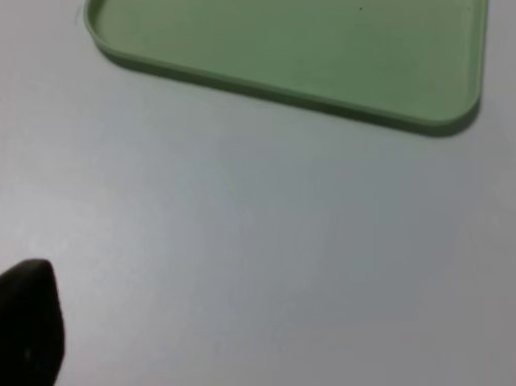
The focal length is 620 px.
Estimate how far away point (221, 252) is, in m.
0.365
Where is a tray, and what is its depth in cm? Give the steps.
Pixel: (337, 4)
Opposite edges: (85, 14), (485, 14)
Apparent size = 485 − 85 = 400 px
Actual size ≈ 28.5 cm
Depth = focal length × actual size / apparent size = 620 × 28.5 / 400 = 44.2 cm
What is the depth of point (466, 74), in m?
0.438
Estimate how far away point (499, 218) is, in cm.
39.4
